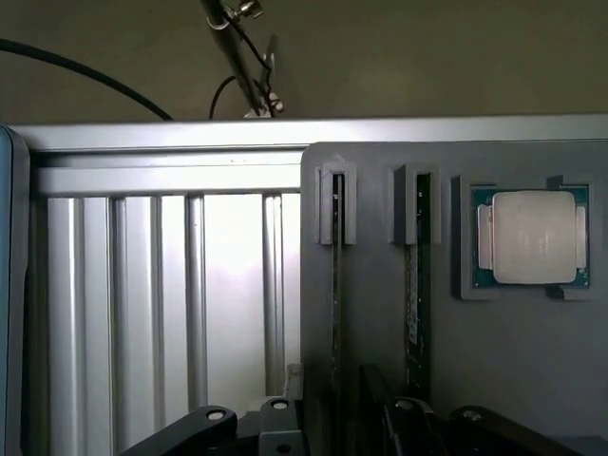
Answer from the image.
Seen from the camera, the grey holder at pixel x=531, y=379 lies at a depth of 7 in.
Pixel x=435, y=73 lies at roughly 41 in from the camera.
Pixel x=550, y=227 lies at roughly 7 in from the camera.
